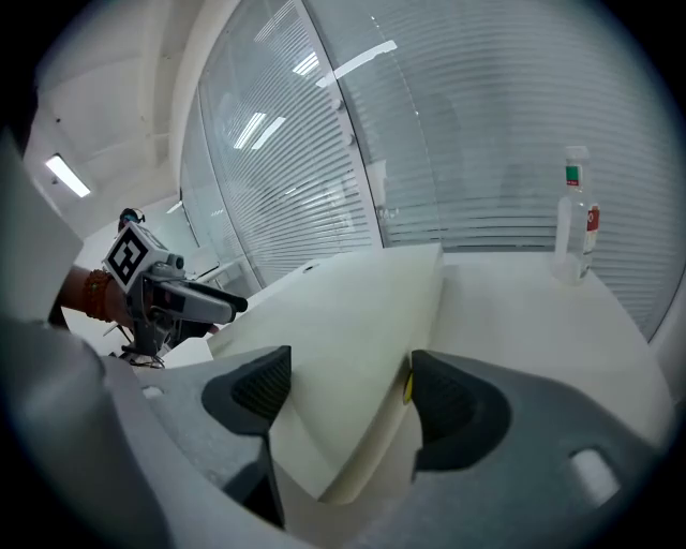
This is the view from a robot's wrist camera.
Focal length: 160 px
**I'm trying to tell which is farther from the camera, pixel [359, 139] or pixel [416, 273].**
Pixel [359, 139].

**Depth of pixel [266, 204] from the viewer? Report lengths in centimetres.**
About 72.5 centimetres.

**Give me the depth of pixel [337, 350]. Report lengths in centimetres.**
About 10.3 centimetres.

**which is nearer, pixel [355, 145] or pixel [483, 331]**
Pixel [483, 331].

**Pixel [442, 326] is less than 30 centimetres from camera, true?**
Yes.

